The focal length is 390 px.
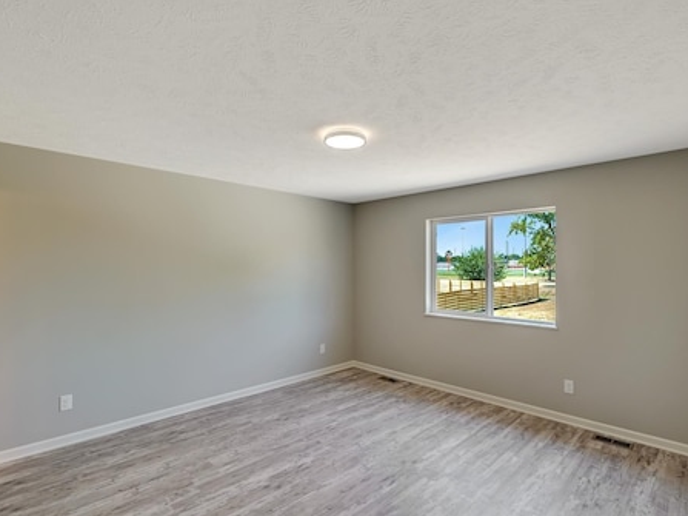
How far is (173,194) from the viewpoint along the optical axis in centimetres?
391

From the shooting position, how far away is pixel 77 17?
60.0 inches

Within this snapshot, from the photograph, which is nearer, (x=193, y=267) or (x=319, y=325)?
(x=193, y=267)

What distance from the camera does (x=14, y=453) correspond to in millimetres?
2954

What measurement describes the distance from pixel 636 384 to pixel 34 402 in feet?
16.2

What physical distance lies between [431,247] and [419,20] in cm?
359

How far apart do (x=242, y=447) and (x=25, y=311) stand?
201 centimetres

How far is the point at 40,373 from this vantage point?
3.12m

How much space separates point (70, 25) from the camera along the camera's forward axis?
1.57 metres

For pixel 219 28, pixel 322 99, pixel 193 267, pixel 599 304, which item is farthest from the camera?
pixel 193 267

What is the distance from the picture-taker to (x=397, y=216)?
16.9 ft

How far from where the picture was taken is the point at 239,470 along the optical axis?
2.77 m

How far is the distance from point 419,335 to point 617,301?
2174 mm

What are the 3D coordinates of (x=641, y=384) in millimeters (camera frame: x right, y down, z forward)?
(2486, 1065, 3195)

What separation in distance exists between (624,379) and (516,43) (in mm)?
3031

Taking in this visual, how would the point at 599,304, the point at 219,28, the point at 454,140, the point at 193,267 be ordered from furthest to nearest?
the point at 193,267 → the point at 599,304 → the point at 454,140 → the point at 219,28

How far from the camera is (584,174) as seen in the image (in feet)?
11.7

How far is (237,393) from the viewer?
4.31 m

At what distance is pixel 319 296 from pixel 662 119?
153 inches

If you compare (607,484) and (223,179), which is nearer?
(607,484)

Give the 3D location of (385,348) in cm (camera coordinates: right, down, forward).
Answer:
(57, 126, 527)

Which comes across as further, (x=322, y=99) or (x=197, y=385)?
(x=197, y=385)

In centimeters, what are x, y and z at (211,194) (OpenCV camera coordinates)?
(-141, -66, 420)
